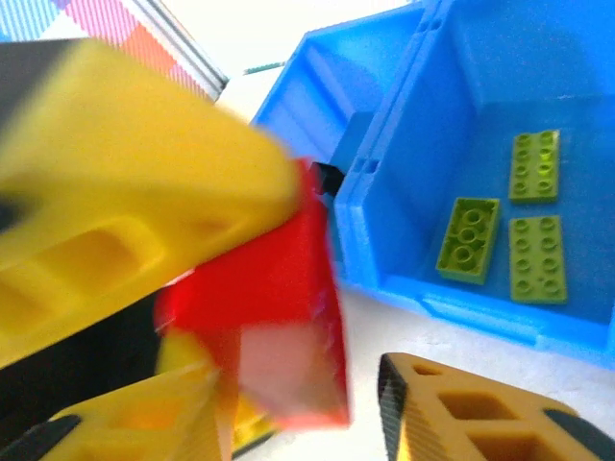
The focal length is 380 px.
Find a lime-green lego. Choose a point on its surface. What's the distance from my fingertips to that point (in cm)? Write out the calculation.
Where the fingertips would meet: pixel (309, 374), depth: about 9.3 cm
Lime-green lego: pixel (466, 250), depth: about 27.9 cm
Ahead = object depth - fingertip depth = 27.9 - 9.3 = 18.6 cm
Right of the fingertips: about 12.0 cm
Down from the fingertips: about -2.1 cm
Total distance = sqrt(ahead^2 + right^2 + down^2) = sqrt(18.6^2 + 12.0^2 + (-2.1)^2) = 22.2 cm
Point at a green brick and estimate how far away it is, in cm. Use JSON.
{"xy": [534, 170], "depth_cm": 29.1}
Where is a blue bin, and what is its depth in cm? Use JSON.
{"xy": [490, 71], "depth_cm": 32.9}
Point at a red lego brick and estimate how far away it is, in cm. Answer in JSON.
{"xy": [267, 290], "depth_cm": 5.3}
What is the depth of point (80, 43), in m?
0.050
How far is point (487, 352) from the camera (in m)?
0.260
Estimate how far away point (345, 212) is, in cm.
24.8
